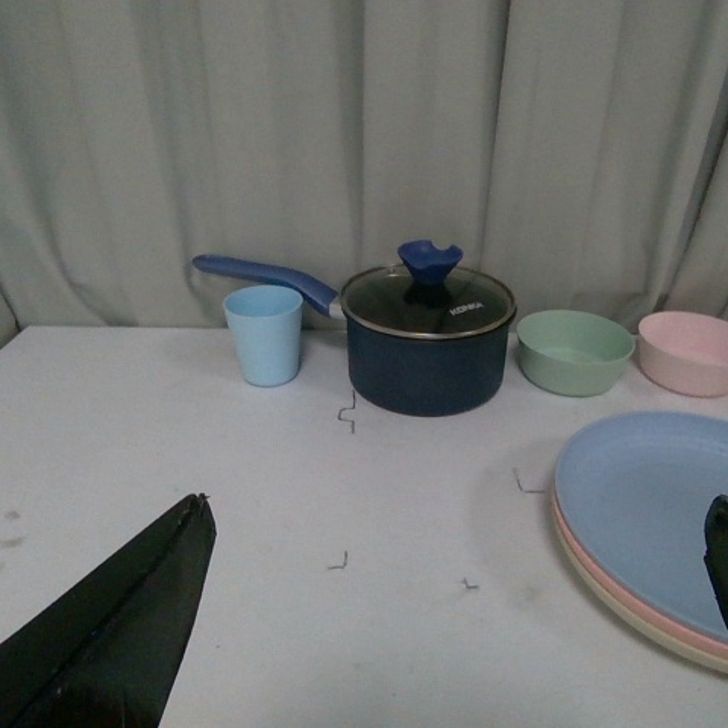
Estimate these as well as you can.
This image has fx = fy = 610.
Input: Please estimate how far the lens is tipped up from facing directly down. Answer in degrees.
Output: 61
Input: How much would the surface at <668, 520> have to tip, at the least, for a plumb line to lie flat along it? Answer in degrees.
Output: 86
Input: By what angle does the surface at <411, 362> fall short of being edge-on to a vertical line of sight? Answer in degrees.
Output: 8
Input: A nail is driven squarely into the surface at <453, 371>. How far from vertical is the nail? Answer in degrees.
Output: 81
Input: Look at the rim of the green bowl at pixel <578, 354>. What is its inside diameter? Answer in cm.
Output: 11.1
